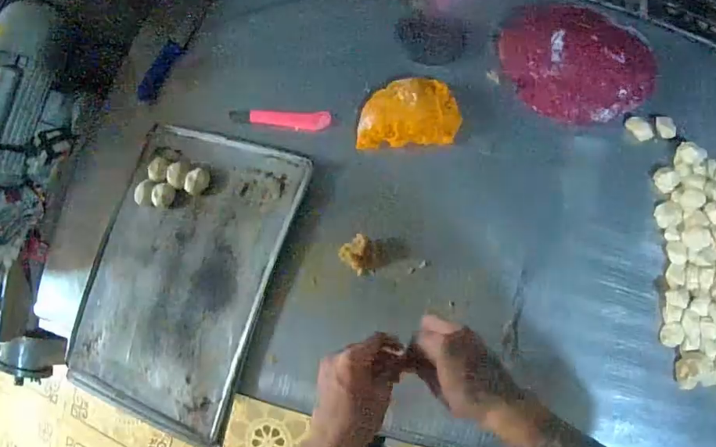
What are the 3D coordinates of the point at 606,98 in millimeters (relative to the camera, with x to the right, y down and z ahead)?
(357, -202, 635)

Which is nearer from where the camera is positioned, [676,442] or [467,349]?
[467,349]

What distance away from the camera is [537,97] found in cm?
66.3

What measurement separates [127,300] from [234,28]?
48.9cm

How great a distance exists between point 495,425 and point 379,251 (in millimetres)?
299

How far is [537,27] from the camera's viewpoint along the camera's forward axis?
2.174 ft

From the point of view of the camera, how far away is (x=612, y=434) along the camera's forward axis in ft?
1.762

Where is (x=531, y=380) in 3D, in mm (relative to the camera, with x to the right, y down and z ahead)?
(228, 203, 580)

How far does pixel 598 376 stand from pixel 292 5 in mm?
771

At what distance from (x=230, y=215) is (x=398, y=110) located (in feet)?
0.935

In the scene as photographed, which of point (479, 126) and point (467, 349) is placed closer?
point (467, 349)

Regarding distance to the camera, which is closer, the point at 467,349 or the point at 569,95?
the point at 467,349

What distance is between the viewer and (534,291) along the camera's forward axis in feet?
2.021

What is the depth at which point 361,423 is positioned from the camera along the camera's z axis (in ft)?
1.439

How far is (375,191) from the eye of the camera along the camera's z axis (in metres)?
0.693

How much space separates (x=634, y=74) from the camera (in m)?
0.639

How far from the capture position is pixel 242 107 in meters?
0.757

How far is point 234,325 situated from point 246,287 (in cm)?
5.6

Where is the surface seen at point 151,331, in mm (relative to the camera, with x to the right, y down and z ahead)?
(-320, 151, 677)

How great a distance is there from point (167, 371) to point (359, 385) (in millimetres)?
356

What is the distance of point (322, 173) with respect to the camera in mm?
708
